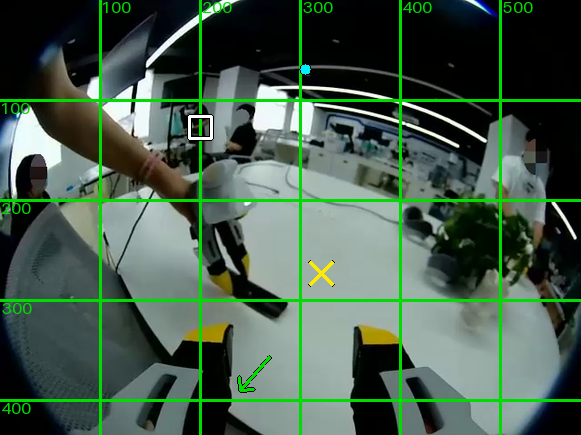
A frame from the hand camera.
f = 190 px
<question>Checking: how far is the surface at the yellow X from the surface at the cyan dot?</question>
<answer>About 365 cm</answer>
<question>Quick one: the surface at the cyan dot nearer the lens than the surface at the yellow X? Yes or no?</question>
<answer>No</answer>
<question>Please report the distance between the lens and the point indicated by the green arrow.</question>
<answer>About 17 cm</answer>
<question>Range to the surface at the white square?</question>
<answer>About 177 cm</answer>
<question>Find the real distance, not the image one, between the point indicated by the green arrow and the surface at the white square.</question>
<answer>About 233 cm</answer>
